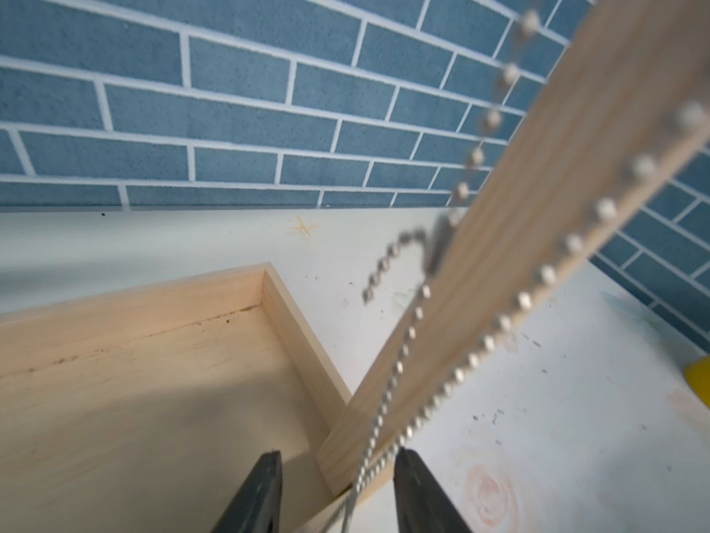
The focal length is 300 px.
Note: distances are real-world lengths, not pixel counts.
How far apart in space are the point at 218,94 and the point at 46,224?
17.0 centimetres

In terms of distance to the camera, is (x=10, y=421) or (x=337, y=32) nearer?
(x=10, y=421)

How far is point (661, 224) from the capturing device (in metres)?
0.455

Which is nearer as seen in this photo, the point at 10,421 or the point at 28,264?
the point at 10,421

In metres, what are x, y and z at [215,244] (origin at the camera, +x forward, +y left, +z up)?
(0.263, 0.126, 0.018)

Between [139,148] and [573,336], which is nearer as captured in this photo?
[139,148]

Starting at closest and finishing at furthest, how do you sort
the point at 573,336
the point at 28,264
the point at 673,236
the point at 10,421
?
the point at 10,421 < the point at 28,264 < the point at 573,336 < the point at 673,236

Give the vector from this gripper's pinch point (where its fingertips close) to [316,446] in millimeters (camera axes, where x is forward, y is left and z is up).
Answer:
(78, 17, -43)

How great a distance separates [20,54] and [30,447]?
228 millimetres

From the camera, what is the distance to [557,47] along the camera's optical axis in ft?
1.388

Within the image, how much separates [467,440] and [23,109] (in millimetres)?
384

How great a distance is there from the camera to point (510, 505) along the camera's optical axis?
0.607 ft

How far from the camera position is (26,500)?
11.5cm

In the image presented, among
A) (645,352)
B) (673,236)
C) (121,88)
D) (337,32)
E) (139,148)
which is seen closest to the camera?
(121,88)

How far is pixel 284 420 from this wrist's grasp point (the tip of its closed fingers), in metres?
0.096

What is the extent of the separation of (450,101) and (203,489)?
441 millimetres

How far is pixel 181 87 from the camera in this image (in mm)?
249

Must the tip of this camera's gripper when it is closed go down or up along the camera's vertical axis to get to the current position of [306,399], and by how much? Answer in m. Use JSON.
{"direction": "down", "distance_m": 0.025}

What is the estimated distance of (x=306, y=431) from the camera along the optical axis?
0.570 ft

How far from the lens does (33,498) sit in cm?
11.7

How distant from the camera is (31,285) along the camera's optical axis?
0.611 feet

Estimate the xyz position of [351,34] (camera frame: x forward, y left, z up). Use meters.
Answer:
(0.293, 0.005, 0.202)

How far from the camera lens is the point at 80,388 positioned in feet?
0.496

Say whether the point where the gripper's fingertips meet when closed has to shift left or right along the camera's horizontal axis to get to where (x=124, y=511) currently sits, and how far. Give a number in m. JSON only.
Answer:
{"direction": "left", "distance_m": 0.100}

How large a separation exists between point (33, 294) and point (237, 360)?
0.140m

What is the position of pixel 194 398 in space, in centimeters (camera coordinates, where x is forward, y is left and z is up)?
(16.7, 9.5, -7.3)

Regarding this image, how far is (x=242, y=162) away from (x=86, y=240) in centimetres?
15.5
